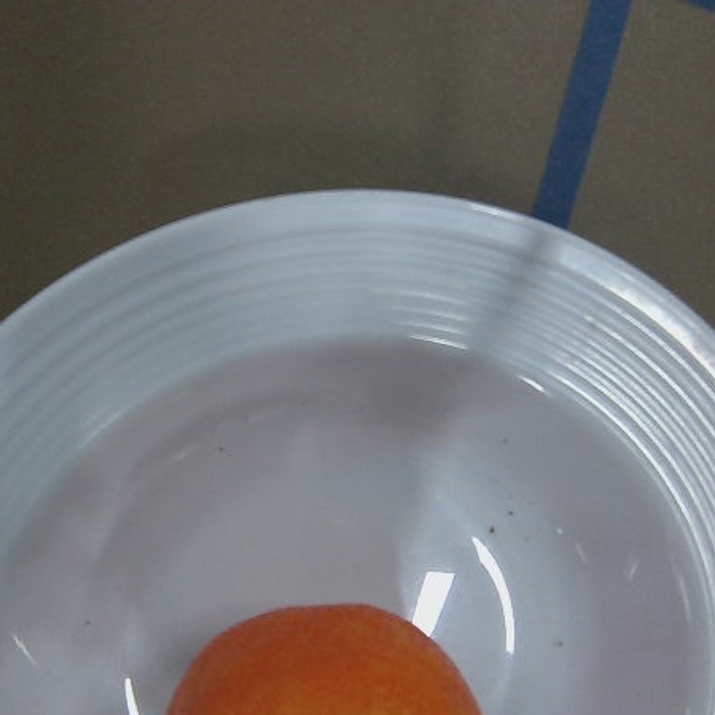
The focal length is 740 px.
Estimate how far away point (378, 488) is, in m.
0.18
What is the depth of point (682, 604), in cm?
16.8
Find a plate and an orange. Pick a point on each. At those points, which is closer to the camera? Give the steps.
Plate: pixel (421, 406), depth ≈ 17.0 cm
Orange: pixel (322, 683), depth ≈ 13.4 cm
Depths: 13.4 < 17.0
Closer to the camera: orange
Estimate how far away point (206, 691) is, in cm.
14.2
